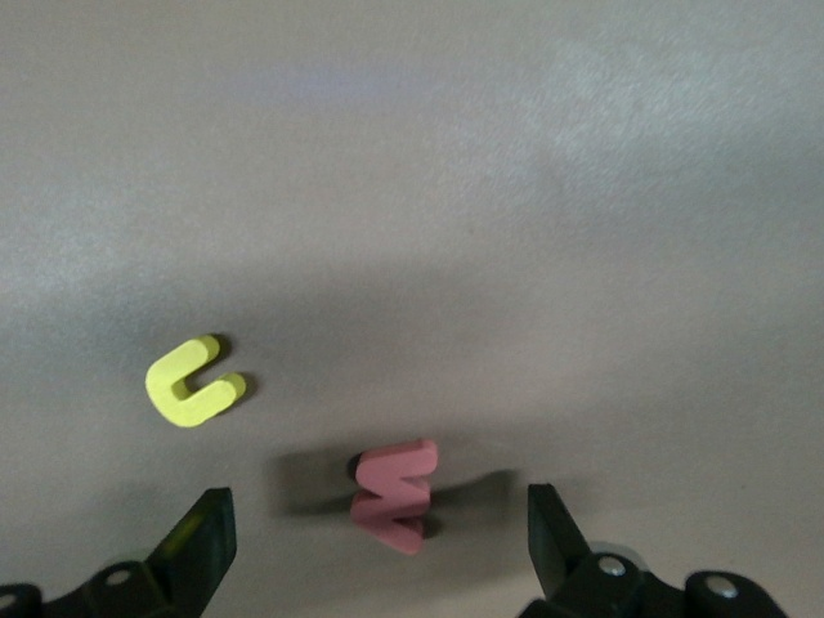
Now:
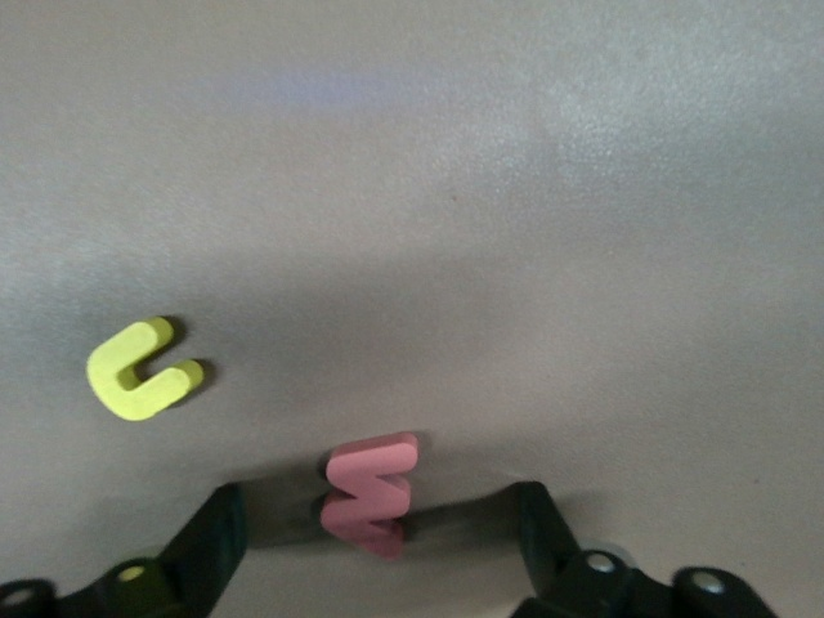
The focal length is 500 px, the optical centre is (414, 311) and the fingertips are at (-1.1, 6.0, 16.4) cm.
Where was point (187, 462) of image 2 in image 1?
[229, 464]
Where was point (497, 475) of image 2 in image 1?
[503, 458]
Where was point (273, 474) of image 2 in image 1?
[305, 474]
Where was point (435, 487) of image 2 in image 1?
[447, 471]
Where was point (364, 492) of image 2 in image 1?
[389, 492]
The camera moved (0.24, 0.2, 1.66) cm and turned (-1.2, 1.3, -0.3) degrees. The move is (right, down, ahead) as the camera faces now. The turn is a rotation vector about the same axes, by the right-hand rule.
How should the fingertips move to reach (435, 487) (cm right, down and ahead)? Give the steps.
In image 1: (447, 471)
Lens distortion: too large to triangulate
Estimated depth ≈ 14.5 cm
Right of the camera = (x − centre x) × depth ÷ focal length = (435 − 414) × 14.5 ÷ 500 = 0.6 cm
Down from the camera = (y − centre y) × depth ÷ focal length = (487 − 311) × 14.5 ÷ 500 = 5.1 cm
Offset = (right, down, depth) − fingertips = (0.6, 5.1, 14.5) − (-1.1, 6.0, 16.4) = (1.7, -0.9, -1.9) cm
Between the fingers? maybe
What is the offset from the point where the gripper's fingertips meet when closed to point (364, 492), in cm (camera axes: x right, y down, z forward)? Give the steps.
In image 1: (389, 492)
Lens distortion: small, but there's too little parallax to triangulate reliably
Estimated depth ≈ 13.8 cm
Right of the camera = (x − centre x) × depth ÷ focal length = (364 − 414) × 13.8 ÷ 500 = -1.4 cm
Down from the camera = (y − centre y) × depth ÷ focal length = (492 − 311) × 13.8 ÷ 500 = 5.0 cm
Offset = (right, down, depth) − fingertips = (-1.4, 5.0, 13.8) − (-1.1, 6.0, 16.4) = (-0.3, -1.0, -2.6) cm
Between the fingers? maybe
